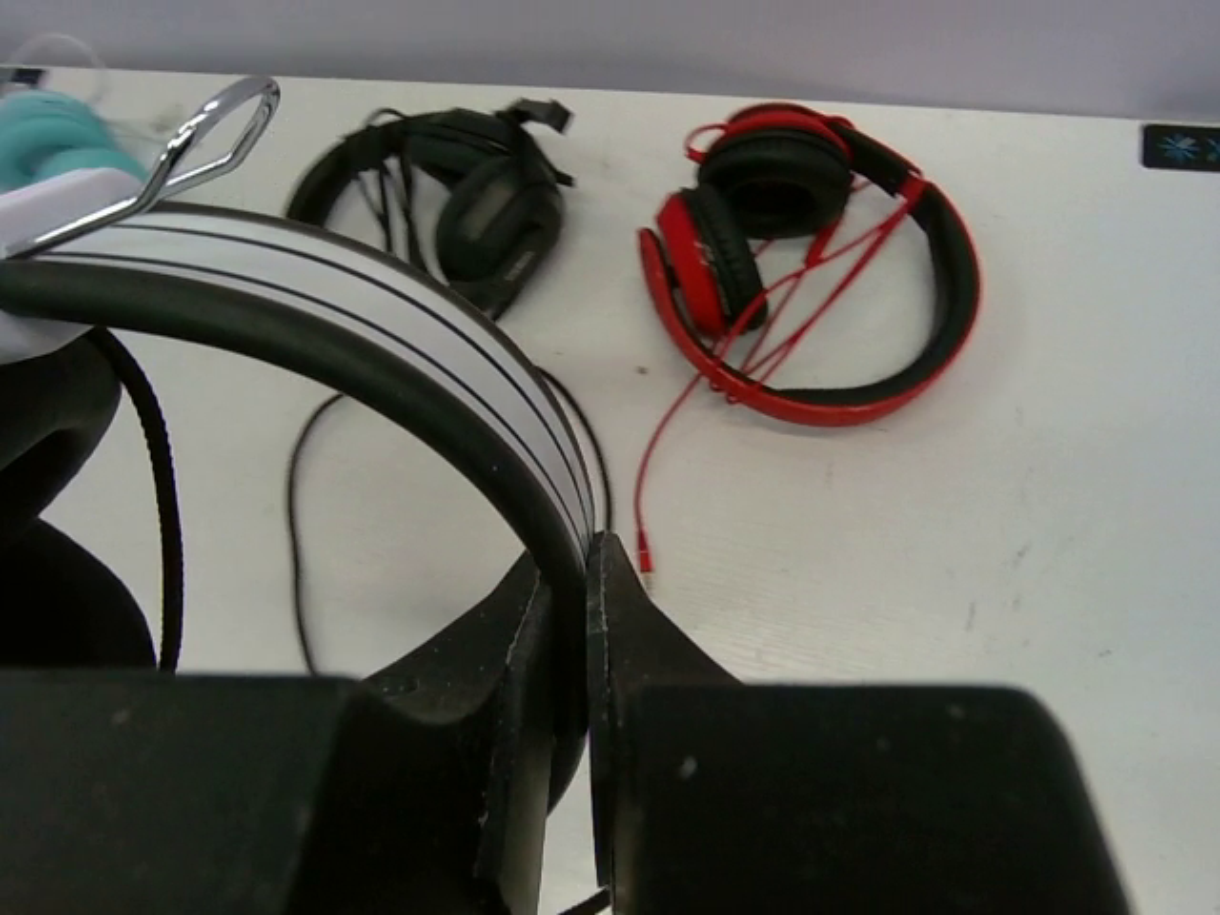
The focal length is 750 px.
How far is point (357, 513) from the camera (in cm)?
46.3
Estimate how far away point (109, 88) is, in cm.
63.2
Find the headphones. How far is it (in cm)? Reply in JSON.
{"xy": [782, 166], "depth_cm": 39.7}
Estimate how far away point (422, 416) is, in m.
0.095
